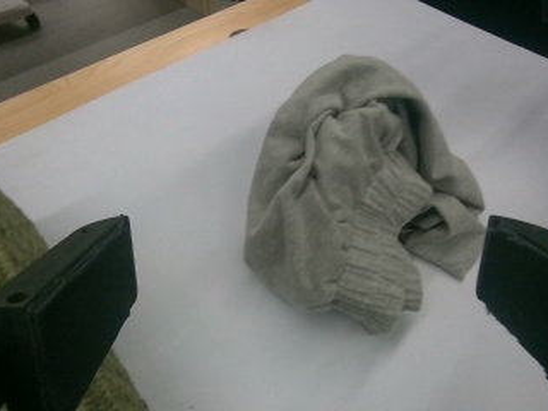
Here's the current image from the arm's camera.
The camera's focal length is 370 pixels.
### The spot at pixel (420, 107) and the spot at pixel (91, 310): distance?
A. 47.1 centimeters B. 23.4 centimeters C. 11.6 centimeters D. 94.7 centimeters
B

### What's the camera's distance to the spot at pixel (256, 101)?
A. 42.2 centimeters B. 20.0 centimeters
A

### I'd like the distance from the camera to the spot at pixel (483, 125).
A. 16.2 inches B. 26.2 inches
A

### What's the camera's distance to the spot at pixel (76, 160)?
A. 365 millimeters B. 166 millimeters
A

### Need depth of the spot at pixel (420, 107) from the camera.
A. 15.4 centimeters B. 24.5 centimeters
B

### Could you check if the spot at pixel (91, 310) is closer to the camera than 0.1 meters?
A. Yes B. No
A

